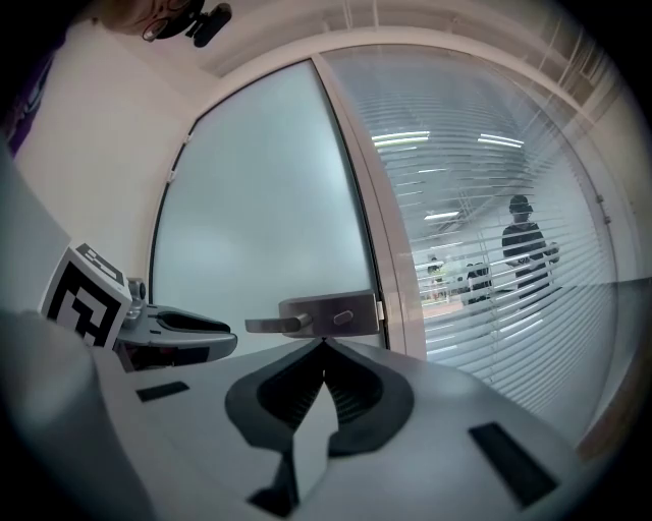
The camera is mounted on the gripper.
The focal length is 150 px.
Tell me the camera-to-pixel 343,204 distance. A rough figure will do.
12 inches

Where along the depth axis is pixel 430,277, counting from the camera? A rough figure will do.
9 inches

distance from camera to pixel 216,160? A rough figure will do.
18 inches

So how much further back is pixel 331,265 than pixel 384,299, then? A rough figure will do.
2 inches

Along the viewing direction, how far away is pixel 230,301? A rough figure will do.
13 inches

